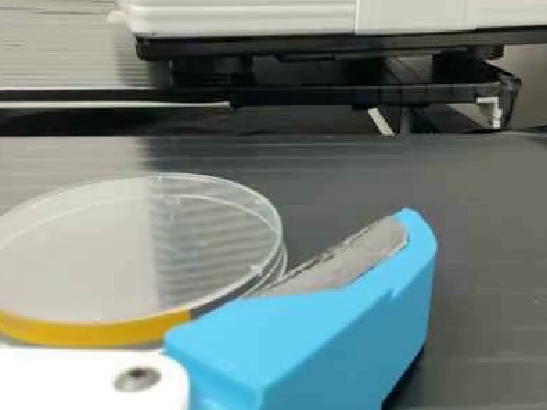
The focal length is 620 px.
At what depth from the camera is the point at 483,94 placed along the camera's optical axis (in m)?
0.400

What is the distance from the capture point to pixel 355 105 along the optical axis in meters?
0.399

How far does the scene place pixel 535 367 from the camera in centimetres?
14.9

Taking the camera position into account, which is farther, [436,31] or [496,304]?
[436,31]

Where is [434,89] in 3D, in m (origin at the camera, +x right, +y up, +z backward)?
(0.105, 0.076, -0.397)

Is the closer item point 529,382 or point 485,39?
point 529,382

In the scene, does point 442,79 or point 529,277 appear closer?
point 529,277

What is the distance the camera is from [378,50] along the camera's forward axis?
14.20 inches

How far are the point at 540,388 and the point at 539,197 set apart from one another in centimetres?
10.7

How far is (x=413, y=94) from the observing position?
39.8cm

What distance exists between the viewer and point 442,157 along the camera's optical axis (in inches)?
10.44

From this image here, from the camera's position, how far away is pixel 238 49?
0.348 metres

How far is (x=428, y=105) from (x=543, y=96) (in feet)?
0.495

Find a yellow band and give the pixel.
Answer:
(93, 330)

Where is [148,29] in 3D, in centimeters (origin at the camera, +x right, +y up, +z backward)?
(-6.4, 9.1, -32.6)

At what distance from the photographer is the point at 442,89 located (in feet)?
1.304

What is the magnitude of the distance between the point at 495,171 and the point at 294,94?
0.173 m

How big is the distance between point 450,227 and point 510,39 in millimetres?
222
